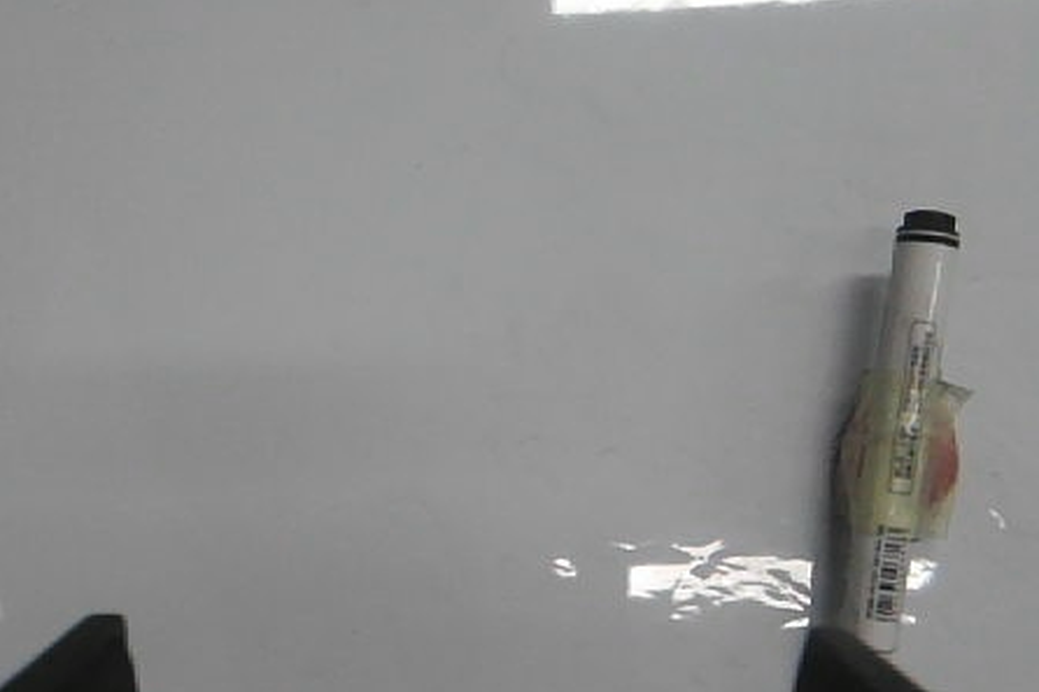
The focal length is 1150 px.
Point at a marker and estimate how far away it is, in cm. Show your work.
Pixel: (895, 474)
Opposite edges: (850, 426), (954, 434)
Span in the image = √((954 − 850)² + (434 − 426)²) = 104 px
Real span ≈ 2.6 cm
Depth = focal length × real span ÷ span in the image = 1150 × 2.6 ÷ 104 = 28.8 cm
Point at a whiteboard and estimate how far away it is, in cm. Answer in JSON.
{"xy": [320, 306], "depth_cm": 32.1}
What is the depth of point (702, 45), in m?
0.324
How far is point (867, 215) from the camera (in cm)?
32.0
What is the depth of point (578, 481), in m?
0.315
